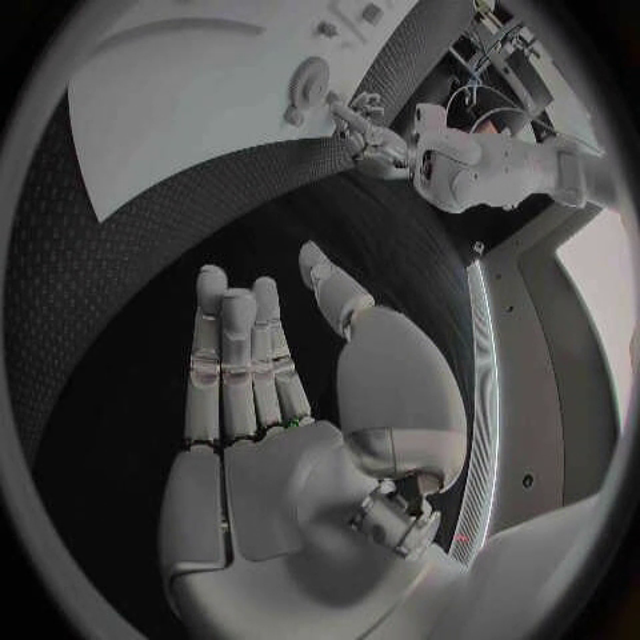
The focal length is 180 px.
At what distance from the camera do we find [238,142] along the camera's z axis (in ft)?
0.53

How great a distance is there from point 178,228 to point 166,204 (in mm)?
42

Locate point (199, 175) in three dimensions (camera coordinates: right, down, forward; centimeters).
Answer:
(-13.2, -13.2, 15.5)

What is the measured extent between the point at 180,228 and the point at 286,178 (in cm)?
22.2

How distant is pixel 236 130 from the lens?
14.5cm

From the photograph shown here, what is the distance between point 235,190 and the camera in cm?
22.7

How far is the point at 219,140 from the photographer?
0.456ft

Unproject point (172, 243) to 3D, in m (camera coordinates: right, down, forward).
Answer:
(-0.188, -0.081, 0.187)

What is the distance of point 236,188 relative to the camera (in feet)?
0.74

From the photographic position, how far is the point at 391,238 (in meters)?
1.38

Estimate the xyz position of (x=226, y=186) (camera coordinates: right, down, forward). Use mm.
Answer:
(-122, -148, 205)

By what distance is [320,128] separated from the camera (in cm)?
26.1

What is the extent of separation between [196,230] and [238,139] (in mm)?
118

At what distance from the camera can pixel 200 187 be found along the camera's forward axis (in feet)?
0.56

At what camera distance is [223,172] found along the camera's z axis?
183 millimetres

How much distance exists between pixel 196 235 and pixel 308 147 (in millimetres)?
243
